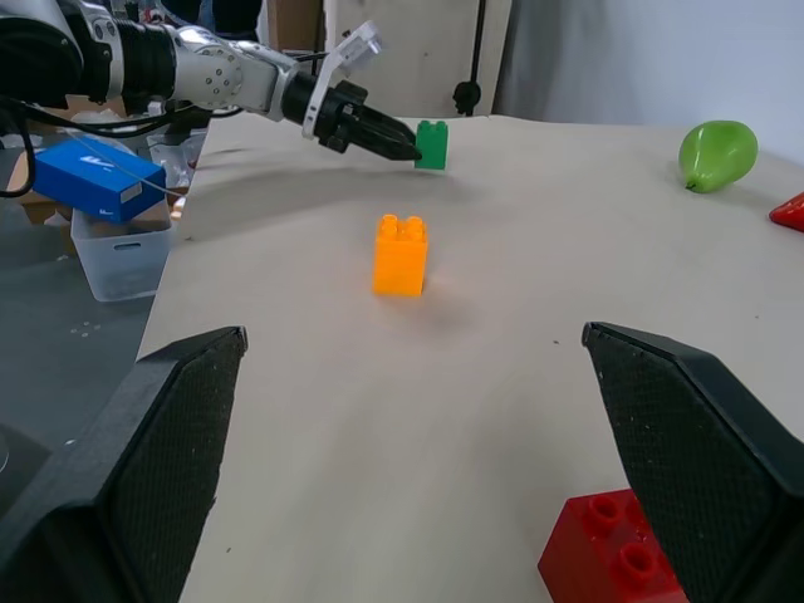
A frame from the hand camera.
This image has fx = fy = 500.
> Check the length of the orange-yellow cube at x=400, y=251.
Maybe 4.6 cm.
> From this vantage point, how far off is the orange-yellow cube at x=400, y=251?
That's 29.8 cm.
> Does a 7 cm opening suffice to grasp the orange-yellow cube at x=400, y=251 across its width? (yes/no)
Yes
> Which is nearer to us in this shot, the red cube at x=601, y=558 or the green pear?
The closer one is the red cube.
